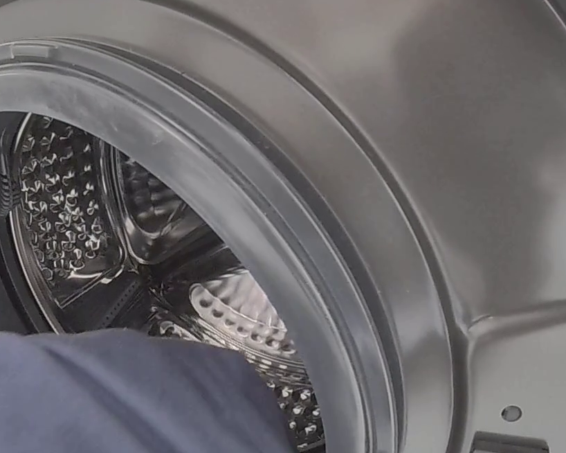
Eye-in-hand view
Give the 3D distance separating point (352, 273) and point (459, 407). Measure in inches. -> It's about 1.9 inches.
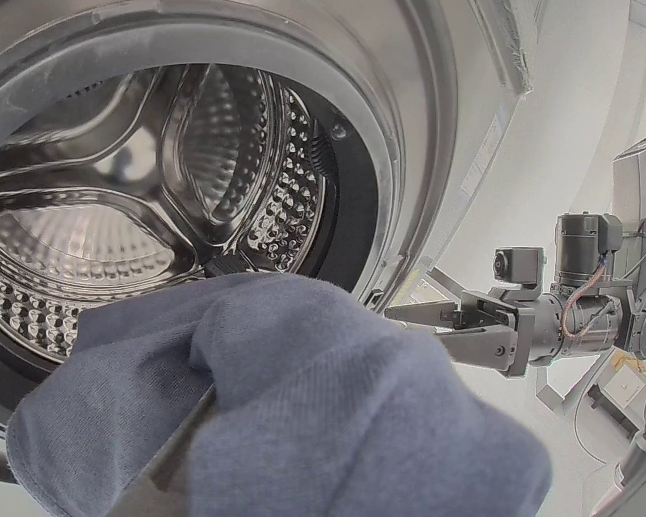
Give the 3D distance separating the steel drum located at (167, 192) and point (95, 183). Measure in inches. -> It's about 4.1 inches.
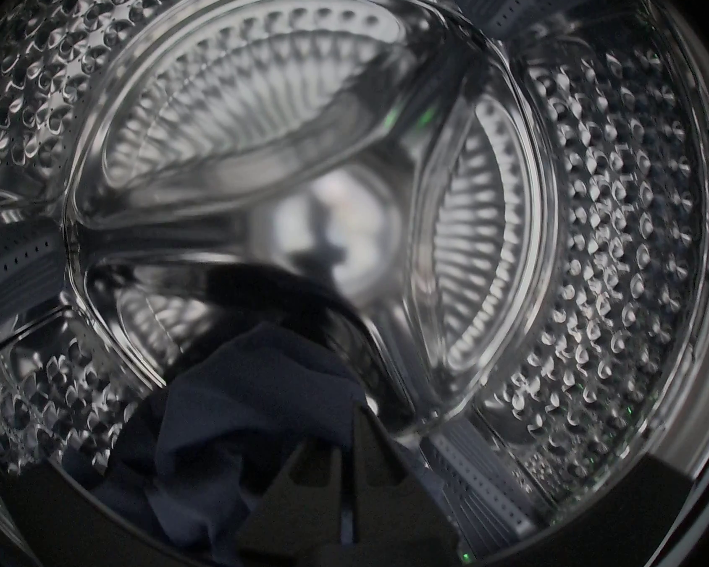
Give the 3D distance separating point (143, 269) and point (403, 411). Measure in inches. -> It's about 11.1 inches.
